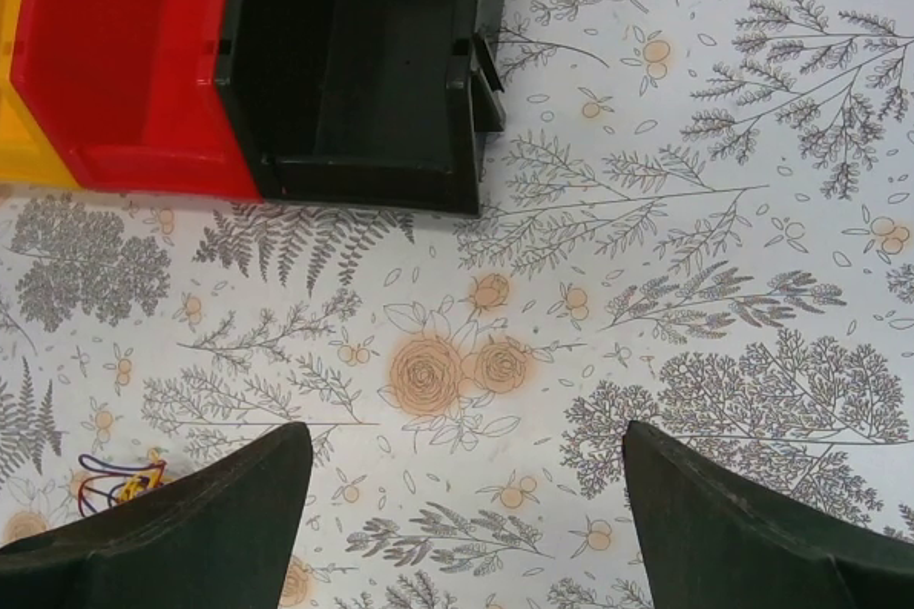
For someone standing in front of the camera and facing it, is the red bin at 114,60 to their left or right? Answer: right
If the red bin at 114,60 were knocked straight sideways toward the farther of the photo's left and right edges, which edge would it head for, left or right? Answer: right
